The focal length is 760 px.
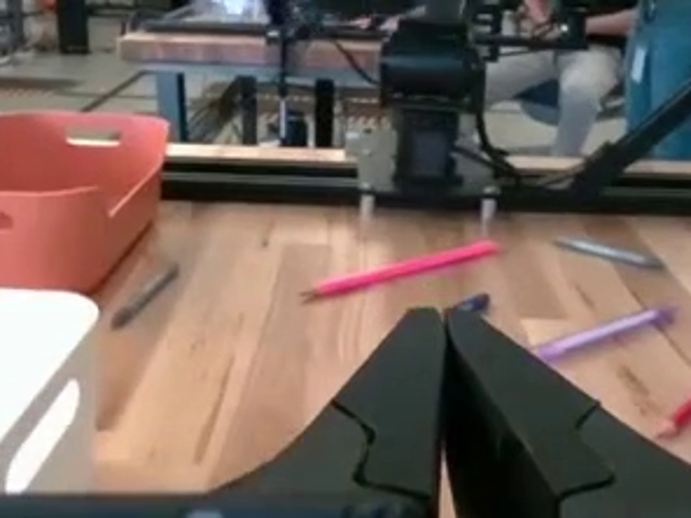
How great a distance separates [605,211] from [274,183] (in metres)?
0.305

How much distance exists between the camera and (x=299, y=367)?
44.1 centimetres

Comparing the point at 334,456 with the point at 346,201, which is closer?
the point at 334,456

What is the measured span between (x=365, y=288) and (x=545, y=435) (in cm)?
46.8

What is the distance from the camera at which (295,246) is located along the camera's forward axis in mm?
604

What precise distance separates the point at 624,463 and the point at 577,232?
0.607 metres

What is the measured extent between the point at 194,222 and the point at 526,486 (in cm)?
59.4

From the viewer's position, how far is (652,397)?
1.362ft

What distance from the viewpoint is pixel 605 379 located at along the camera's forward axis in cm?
43.2

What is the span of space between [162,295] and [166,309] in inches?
0.80

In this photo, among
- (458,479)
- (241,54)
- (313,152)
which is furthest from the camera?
(241,54)

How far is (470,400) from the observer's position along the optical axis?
8.3 cm

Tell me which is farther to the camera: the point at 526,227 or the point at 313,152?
the point at 313,152

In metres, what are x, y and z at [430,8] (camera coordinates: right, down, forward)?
(0.069, -0.202, 0.597)

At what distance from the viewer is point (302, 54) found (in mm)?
1641

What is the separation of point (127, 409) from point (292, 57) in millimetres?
1346

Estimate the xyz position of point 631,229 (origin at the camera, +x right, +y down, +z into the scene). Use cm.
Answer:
(25.1, -2.6, 65.1)

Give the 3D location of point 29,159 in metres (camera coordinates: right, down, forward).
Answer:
(-0.265, -0.084, 0.643)

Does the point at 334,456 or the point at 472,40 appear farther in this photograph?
the point at 472,40

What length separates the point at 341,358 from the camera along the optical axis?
45.0 centimetres

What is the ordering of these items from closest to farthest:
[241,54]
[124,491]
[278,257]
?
1. [124,491]
2. [278,257]
3. [241,54]

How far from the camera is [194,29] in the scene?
1.761 meters

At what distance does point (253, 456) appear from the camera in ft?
1.209
